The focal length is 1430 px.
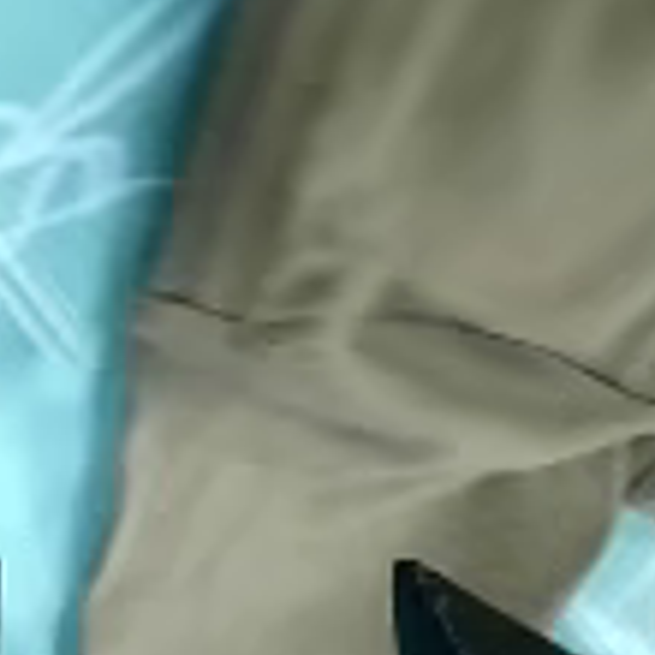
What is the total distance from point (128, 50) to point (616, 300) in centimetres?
16.5

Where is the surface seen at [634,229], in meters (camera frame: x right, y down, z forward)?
(0.058, -0.018, 0.276)

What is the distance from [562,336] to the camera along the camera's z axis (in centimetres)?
28.8

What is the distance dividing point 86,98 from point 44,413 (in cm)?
5.2

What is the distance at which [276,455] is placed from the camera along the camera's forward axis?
0.228 m

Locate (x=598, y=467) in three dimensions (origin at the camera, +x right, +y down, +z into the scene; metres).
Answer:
(0.067, 0.035, 0.360)

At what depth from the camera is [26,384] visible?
0.597ft

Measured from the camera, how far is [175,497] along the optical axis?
0.221 meters

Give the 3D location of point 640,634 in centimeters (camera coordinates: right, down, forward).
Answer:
(13.0, 12.9, 60.4)

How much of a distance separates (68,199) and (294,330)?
0.048 m

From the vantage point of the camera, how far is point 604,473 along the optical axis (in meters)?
0.361

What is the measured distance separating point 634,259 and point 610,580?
9.52 inches

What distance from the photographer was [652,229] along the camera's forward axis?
284mm

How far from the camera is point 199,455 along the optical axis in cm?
21.6

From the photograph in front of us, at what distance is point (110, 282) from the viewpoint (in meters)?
0.179

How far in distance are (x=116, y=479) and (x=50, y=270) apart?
1.95 inches

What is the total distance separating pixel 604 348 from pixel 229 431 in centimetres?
12.3

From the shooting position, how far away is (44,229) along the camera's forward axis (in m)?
0.164
